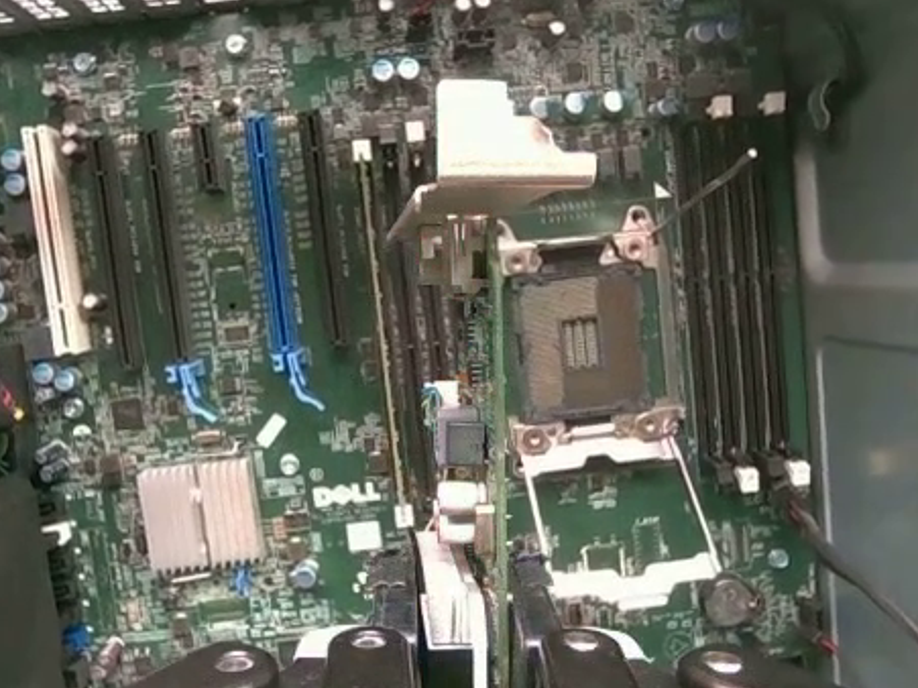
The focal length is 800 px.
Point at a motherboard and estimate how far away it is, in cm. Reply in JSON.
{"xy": [231, 316], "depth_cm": 31.6}
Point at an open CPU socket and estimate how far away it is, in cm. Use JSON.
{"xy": [579, 338], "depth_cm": 31.9}
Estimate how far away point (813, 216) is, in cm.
31.5
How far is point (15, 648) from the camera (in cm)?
26.9
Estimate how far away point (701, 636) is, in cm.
33.2
